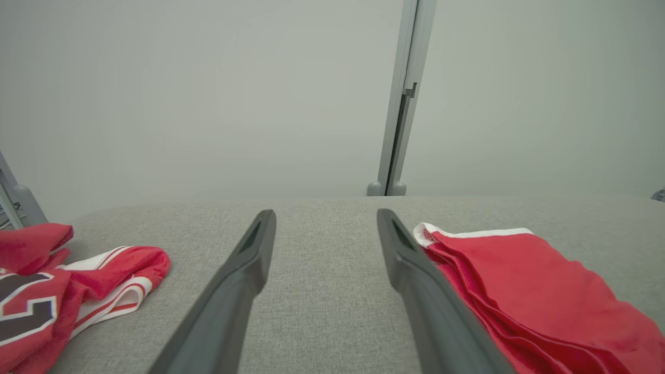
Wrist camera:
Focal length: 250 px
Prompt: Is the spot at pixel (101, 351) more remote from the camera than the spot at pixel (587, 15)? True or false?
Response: False.

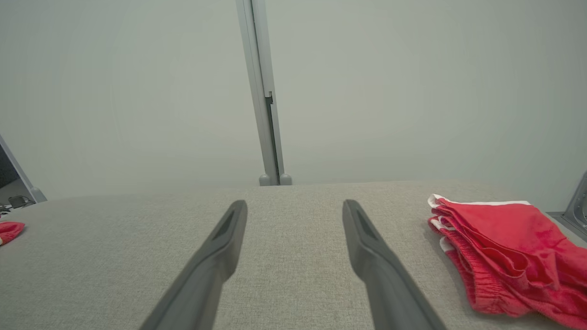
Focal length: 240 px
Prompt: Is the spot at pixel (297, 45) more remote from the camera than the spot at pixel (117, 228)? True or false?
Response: True.

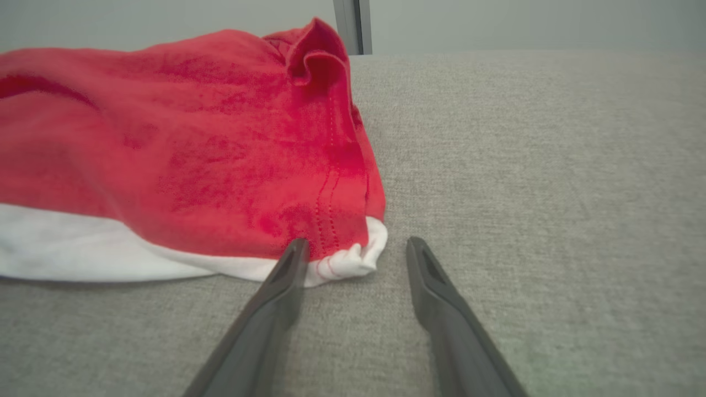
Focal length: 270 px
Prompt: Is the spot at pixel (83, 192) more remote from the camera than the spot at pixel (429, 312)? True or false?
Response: True.

